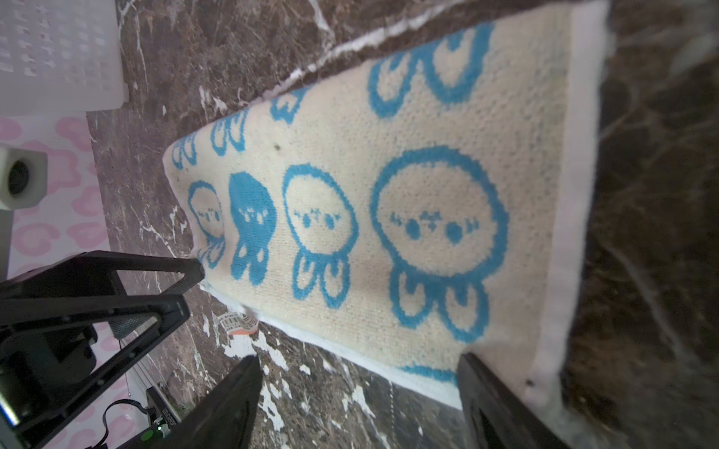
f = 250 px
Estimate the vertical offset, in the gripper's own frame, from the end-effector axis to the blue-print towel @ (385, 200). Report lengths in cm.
5.0 centimeters up

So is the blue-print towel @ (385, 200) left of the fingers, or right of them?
right

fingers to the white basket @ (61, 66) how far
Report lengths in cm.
about 38.5 centimeters

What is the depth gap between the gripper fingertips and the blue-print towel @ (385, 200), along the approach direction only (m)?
about 0.032 meters

